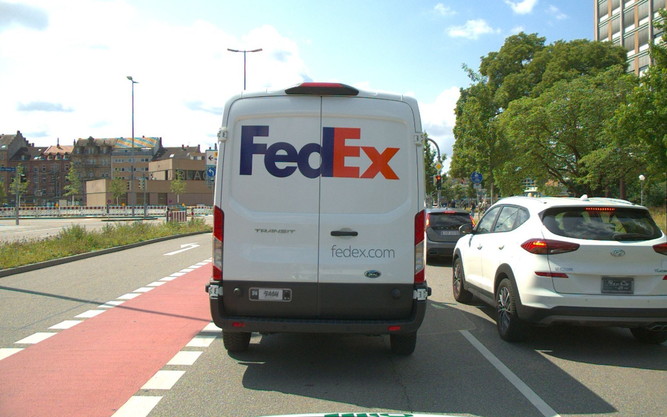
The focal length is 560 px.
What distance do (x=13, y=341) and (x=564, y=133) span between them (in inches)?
1186

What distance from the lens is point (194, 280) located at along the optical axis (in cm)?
1120

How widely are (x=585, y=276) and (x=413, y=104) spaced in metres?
2.59

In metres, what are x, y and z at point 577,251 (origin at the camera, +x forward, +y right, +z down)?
(5.86, 2.49, 0.46)

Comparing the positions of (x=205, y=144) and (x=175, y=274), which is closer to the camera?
(x=175, y=274)

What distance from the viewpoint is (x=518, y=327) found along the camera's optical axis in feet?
20.3

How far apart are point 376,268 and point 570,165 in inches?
1259

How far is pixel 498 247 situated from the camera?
723 centimetres

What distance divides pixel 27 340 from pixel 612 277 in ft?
20.7

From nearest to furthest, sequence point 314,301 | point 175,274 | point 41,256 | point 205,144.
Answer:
point 314,301
point 175,274
point 41,256
point 205,144

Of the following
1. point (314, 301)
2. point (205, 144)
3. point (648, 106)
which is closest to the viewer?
point (314, 301)

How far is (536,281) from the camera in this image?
596 cm

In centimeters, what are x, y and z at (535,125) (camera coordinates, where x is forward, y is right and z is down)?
(3393, 1188, -461)

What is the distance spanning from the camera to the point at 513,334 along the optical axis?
20.9 feet

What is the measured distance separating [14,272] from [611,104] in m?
28.0

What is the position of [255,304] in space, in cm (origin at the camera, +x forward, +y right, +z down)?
(494, -73, 83)

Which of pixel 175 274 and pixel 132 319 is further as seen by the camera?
pixel 175 274

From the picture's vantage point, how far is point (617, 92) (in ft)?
106

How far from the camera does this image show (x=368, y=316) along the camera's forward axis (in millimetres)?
4798

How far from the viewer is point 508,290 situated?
260 inches

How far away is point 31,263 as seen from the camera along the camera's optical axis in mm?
12387

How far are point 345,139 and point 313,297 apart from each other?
1.35 meters
